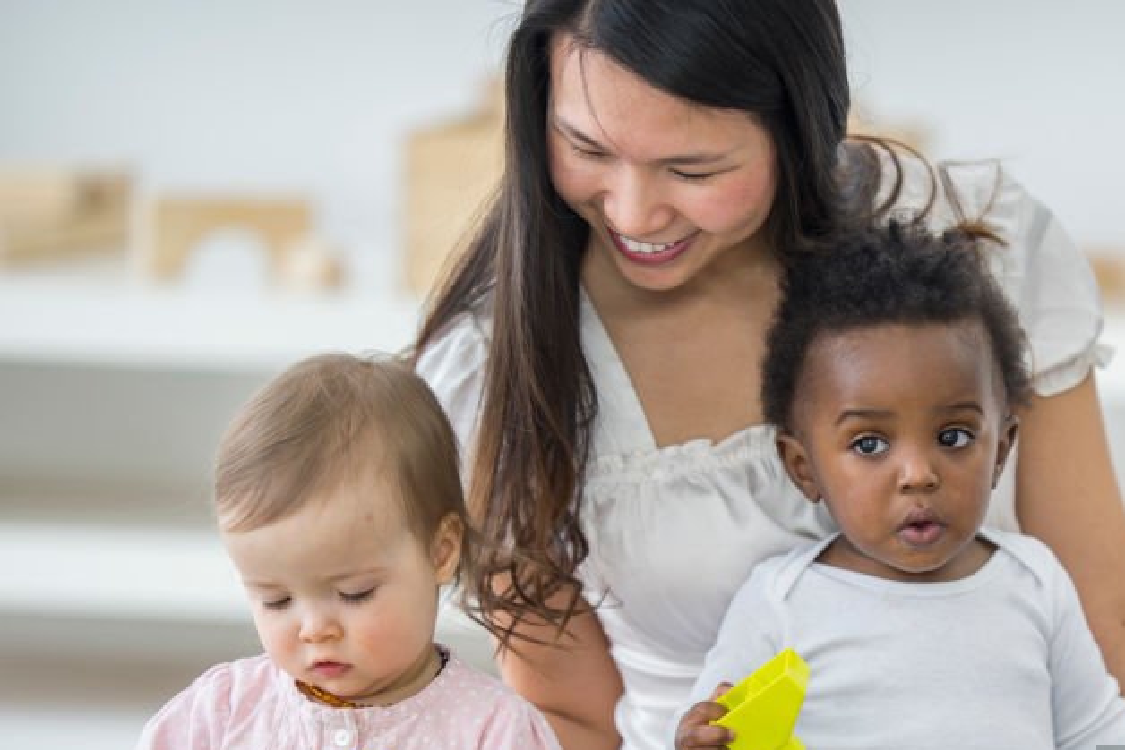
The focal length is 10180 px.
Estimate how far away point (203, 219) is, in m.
7.077
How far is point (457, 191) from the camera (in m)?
6.947
